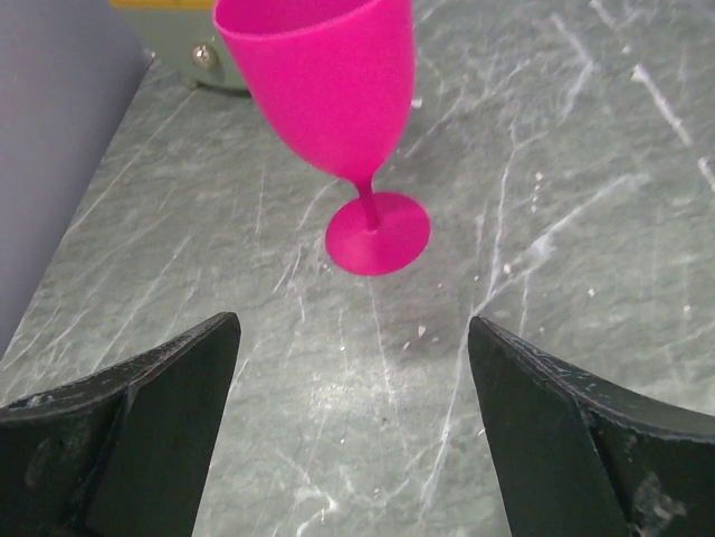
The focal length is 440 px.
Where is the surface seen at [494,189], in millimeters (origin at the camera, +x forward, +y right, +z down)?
(311, 98, -58)

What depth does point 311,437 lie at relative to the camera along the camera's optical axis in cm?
24.0

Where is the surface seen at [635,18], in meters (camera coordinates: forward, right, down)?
(0.388, 0.250, -0.226)

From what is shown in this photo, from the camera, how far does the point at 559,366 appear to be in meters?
0.102

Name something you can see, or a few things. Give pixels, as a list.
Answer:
- pink glass (335, 101)

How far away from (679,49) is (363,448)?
0.395 metres

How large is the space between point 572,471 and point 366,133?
16.2cm

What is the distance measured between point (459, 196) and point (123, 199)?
0.301 metres

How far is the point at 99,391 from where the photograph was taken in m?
0.080

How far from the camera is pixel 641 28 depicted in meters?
0.377

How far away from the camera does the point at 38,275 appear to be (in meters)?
0.398

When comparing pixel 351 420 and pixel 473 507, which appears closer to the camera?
pixel 473 507

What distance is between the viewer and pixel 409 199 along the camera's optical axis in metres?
0.320

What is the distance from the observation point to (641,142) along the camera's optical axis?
30.6cm

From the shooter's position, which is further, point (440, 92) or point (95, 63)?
point (95, 63)

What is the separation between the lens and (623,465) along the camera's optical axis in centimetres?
6.7

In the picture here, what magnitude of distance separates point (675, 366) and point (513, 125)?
0.208 m

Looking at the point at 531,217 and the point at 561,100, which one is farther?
the point at 561,100
